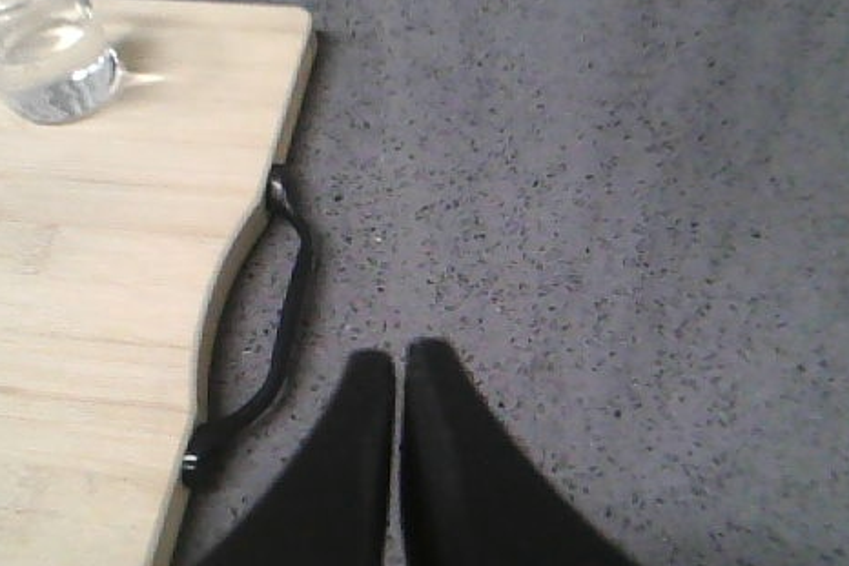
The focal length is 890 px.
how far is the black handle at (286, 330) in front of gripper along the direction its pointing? 144 mm
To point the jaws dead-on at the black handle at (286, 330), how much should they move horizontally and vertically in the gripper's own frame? left 36 mm / down 74 mm
